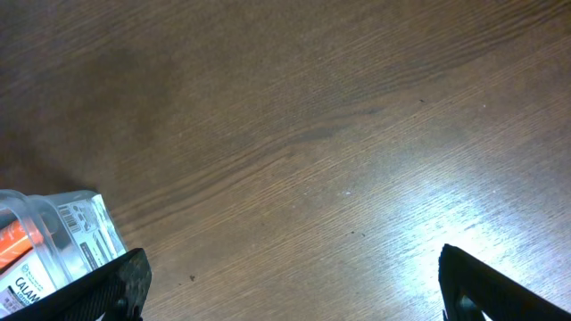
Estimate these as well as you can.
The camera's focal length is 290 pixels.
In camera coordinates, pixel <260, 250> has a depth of 28.6 centimeters.
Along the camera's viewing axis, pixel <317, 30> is 28.3 centimeters out.
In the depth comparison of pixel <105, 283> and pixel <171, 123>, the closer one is pixel <105, 283>.
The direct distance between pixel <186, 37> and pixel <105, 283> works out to 25.7 centimeters.
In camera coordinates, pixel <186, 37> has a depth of 27.8 centimeters.
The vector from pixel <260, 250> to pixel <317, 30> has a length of 22.3 centimeters.
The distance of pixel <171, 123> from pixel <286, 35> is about 14.1 centimeters.
